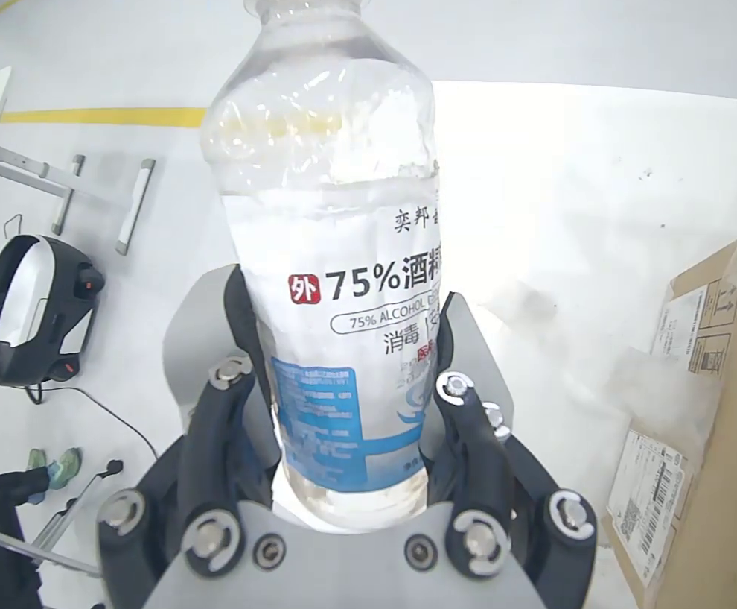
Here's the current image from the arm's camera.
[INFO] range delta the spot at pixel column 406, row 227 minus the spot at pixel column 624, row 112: -27.5 cm
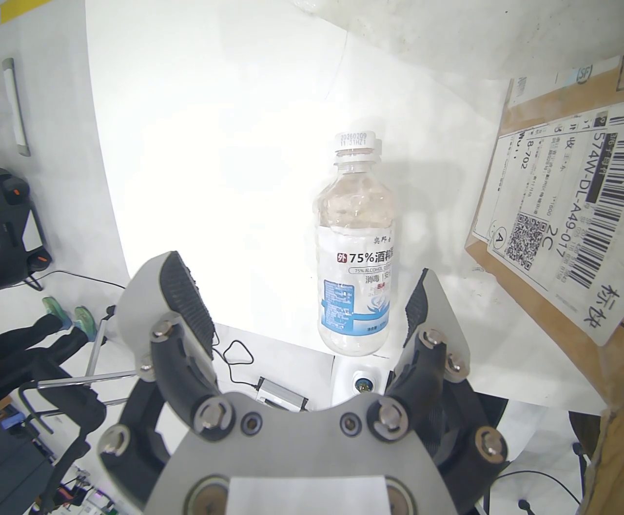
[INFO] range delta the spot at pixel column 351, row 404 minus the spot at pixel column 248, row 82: -13.7 cm
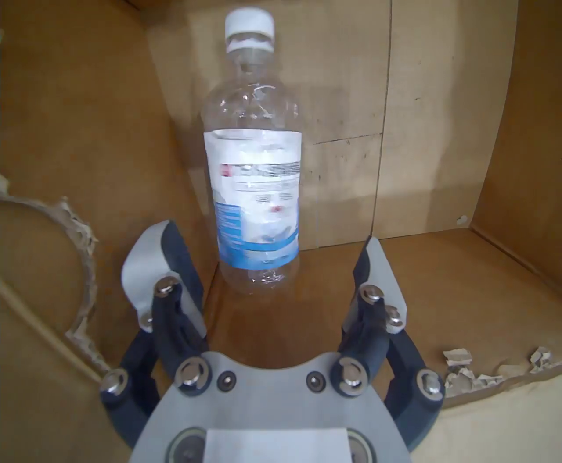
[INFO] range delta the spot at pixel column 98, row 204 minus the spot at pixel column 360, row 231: -13.9 cm
